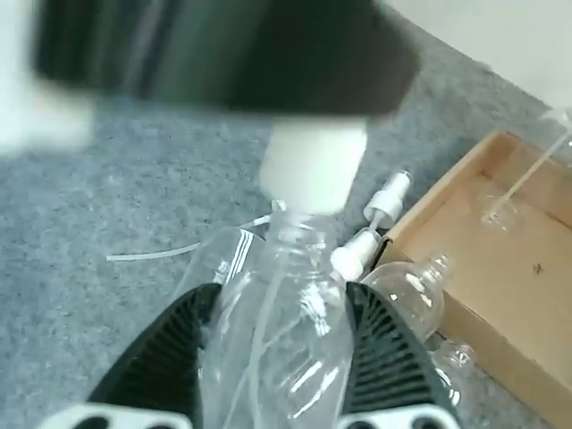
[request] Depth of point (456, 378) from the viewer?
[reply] Approximately 222 mm
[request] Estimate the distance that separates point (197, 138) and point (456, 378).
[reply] Approximately 240 mm
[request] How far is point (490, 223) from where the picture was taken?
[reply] Approximately 297 mm
